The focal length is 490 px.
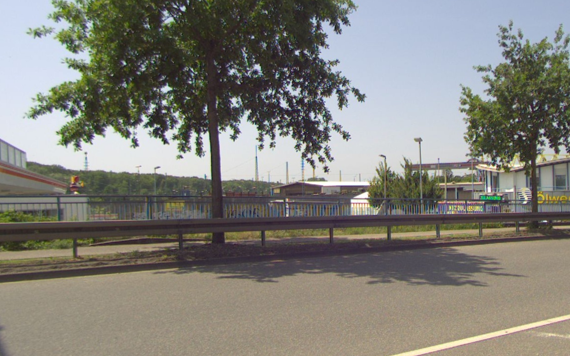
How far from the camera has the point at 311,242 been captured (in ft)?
38.7

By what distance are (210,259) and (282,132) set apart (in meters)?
5.20

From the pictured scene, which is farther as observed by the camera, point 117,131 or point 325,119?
point 325,119

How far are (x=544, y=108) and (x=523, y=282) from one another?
11437 millimetres

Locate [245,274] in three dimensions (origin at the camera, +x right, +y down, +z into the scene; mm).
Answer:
(-675, 1633, 8700)

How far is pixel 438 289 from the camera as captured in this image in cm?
722

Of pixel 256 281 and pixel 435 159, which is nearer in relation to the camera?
pixel 256 281

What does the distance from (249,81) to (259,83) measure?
0.29 m

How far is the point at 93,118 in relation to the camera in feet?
38.4

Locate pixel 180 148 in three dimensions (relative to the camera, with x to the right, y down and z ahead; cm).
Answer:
(-290, -78, 1425)

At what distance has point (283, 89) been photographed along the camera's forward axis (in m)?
13.5

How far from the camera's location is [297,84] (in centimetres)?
1340

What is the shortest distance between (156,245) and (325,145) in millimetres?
5182

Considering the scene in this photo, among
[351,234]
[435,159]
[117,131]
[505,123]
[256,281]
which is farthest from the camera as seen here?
[435,159]

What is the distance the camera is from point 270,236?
47.1 ft

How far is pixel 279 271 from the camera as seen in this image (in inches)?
349

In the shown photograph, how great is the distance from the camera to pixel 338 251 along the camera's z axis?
1179cm

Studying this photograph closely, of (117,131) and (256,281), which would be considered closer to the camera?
(256,281)

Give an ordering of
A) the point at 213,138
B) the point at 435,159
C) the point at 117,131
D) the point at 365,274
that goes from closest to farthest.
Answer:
the point at 365,274 < the point at 213,138 < the point at 117,131 < the point at 435,159

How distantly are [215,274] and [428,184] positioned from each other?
36831 mm

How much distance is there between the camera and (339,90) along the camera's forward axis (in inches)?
533

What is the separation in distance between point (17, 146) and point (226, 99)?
17.4m

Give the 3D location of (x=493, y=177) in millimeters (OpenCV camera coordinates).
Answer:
(22119, -87, 49610)
